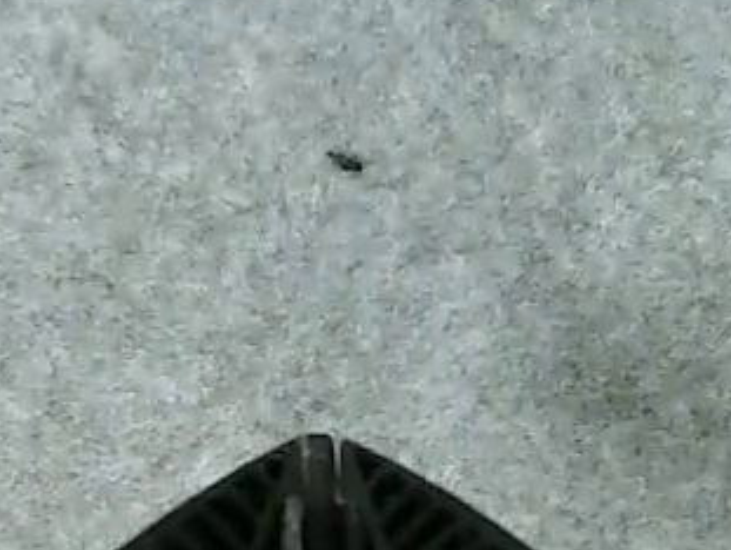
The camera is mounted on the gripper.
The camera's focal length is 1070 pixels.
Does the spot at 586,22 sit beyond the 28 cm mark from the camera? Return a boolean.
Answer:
false
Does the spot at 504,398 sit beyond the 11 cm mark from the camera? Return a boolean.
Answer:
true
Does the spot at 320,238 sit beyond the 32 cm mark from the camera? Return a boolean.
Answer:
false
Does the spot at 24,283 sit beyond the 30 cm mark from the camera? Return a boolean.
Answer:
false
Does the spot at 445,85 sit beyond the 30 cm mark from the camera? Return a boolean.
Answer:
false
